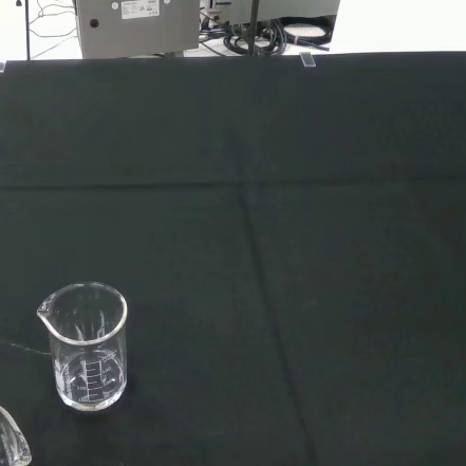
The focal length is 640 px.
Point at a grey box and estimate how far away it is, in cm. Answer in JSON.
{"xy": [134, 6], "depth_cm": 193.3}
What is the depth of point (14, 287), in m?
0.676
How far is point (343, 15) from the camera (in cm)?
201.2
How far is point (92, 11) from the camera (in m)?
1.913
